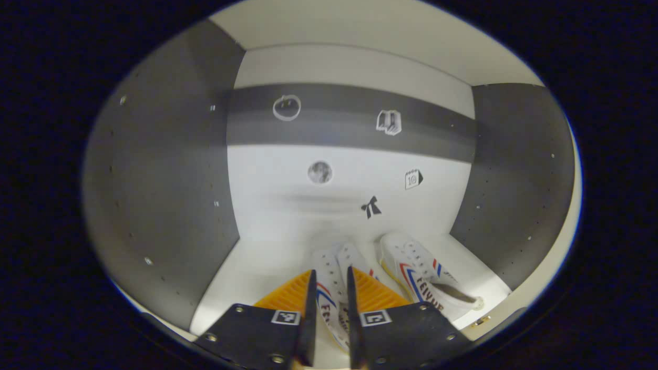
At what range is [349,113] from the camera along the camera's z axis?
0.261 metres

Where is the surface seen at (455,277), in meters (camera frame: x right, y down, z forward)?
(0.258, 0.214, 0.215)

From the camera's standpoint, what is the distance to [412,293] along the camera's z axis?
171 millimetres

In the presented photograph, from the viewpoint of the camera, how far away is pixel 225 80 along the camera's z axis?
0.625ft

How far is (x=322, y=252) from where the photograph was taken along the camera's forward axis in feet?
0.877

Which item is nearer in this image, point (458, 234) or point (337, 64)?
point (337, 64)

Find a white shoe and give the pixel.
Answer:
[339, 258]

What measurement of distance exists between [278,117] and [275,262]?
299mm

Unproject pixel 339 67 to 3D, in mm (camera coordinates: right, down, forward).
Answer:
(18, -237, 226)

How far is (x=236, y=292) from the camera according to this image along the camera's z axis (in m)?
0.187

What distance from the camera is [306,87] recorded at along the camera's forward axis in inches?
9.38

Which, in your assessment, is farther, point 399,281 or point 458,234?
point 458,234

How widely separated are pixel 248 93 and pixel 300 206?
0.266 metres

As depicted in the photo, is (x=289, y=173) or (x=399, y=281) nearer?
(x=399, y=281)

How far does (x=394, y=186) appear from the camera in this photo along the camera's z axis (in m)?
0.317

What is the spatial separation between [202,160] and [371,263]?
0.352 metres

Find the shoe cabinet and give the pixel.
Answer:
[168, 171]

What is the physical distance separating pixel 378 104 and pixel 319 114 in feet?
0.348

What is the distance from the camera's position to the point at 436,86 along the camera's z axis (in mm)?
239
